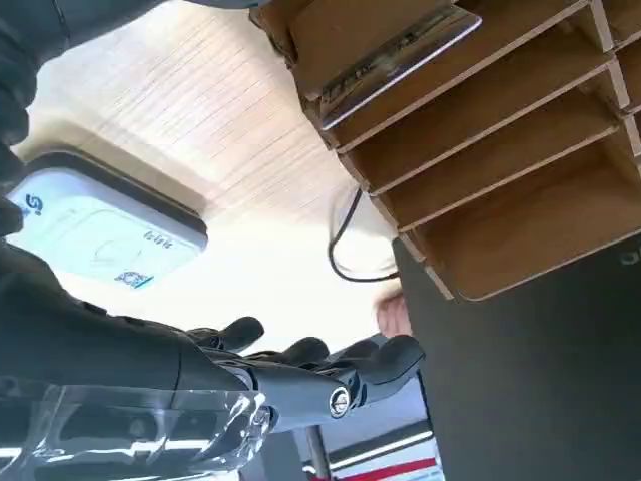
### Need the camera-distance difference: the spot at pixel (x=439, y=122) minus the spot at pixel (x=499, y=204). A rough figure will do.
-2 inches.

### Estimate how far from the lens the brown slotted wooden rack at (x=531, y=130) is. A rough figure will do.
8 inches.

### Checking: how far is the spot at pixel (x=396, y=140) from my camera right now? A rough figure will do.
8 inches.

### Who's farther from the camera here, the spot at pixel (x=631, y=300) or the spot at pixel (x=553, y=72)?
The spot at pixel (x=631, y=300).

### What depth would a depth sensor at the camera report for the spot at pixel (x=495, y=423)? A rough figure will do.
11 inches.

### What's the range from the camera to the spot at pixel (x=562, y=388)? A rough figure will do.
10 inches.

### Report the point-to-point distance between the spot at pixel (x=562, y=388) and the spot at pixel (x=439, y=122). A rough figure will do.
7 inches.

